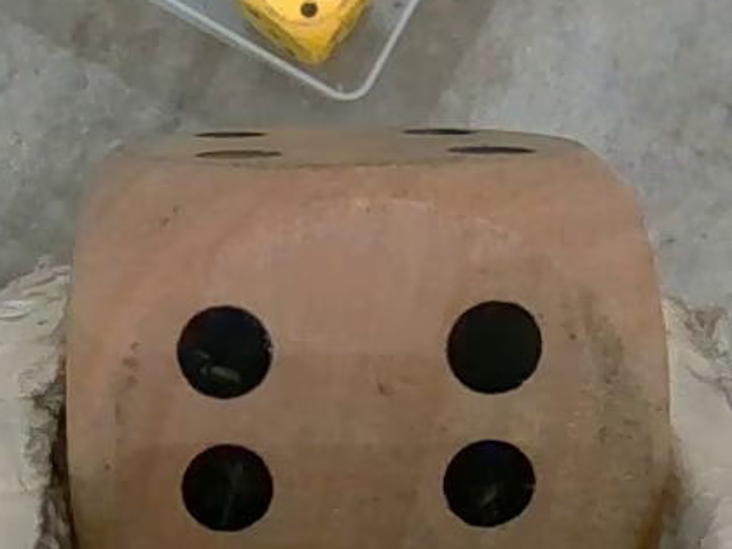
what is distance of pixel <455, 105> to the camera About 56.7 cm
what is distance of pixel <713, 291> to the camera About 57.2 cm
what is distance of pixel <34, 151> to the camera About 55.5 cm
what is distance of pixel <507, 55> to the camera About 56.9 cm
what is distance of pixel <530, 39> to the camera About 57.0 cm
